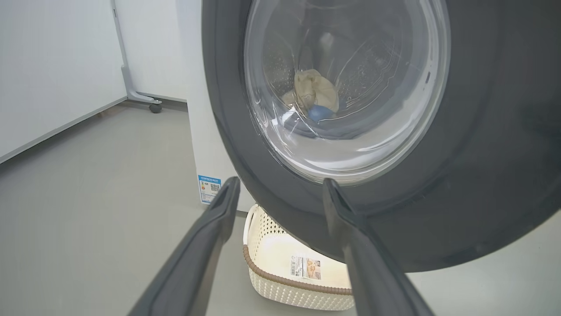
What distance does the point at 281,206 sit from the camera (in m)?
0.36

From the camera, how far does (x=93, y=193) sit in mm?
671

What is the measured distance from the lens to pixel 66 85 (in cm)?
81.9

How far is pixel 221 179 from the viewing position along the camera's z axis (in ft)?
1.88

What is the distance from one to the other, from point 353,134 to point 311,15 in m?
0.24

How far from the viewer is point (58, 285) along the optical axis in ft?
1.45

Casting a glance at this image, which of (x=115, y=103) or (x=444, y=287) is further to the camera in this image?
(x=115, y=103)

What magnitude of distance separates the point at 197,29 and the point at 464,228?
0.47 metres

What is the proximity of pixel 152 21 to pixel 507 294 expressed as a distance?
5.190ft

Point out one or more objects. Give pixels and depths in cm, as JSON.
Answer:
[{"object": "label sticker", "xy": [307, 266], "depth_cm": 53.8}]

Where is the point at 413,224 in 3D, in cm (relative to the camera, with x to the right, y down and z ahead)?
(13.4, 7.2, 21.2)

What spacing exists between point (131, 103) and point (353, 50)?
4.169 feet

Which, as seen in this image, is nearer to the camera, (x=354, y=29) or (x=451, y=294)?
(x=354, y=29)

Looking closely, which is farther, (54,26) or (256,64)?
(54,26)

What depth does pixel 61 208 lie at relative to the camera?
0.61 meters

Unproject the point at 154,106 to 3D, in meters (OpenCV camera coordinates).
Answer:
(-0.688, -0.253, 1.152)

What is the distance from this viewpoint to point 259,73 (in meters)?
0.41

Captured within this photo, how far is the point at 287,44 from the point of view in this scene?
41.4 centimetres
